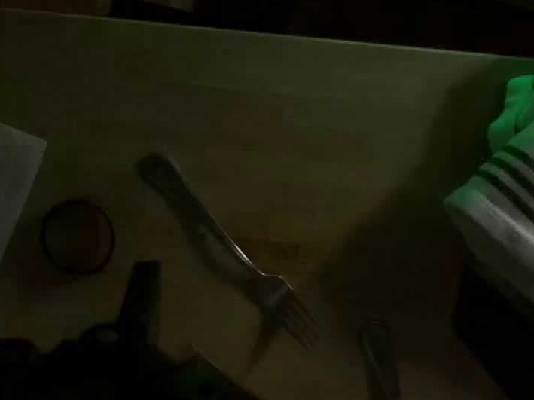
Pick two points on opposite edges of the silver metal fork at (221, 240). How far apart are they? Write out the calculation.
True size ~ 20.3 cm
Endpoints: (144, 158), (315, 339)
Size in pixels = sqrt((315 - 144)**2 + (339 - 158)**2) = 249 px
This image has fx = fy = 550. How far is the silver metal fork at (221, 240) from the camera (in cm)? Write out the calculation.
Depth = focal length * true size / size in pixels = 550 * 20.3 / 249 = 44.8 cm
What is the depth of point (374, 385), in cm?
45.3
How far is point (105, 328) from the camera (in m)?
0.116
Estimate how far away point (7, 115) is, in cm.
44.3
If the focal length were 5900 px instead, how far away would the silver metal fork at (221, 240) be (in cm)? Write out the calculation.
Depth = focal length * true size / size in pixels = 5900 * 20.3 / 249 = 481.0 cm
